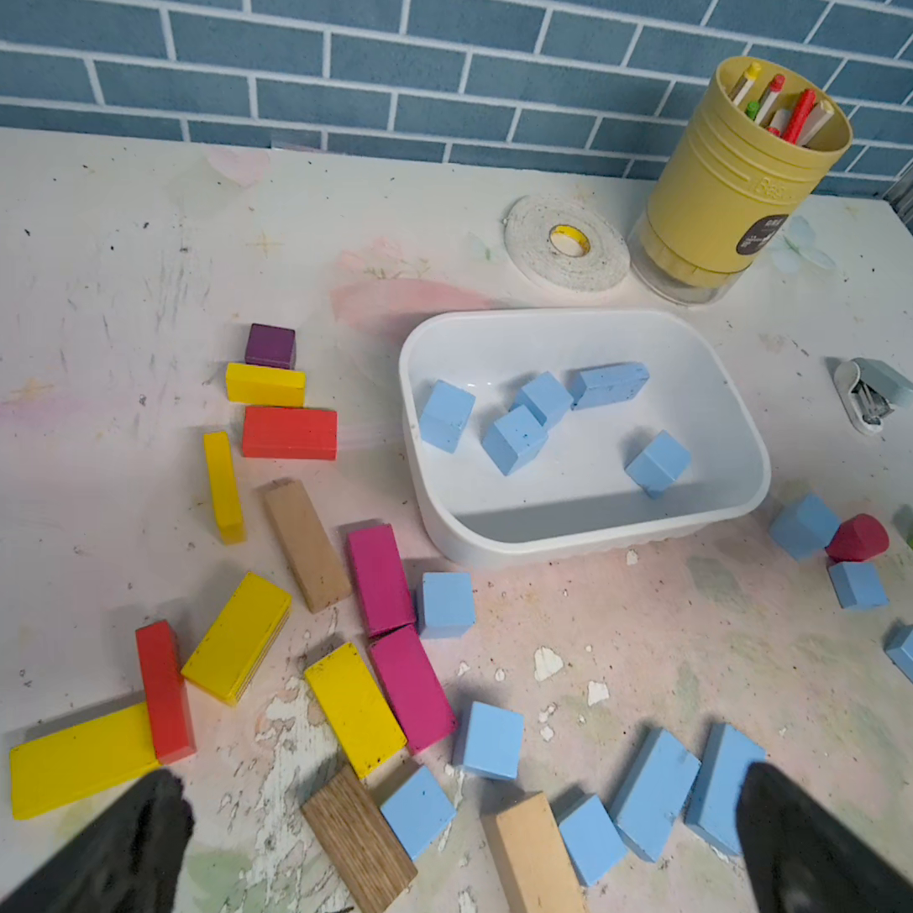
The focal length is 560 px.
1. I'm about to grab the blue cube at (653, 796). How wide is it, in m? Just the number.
0.04
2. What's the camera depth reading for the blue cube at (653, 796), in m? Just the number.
0.31
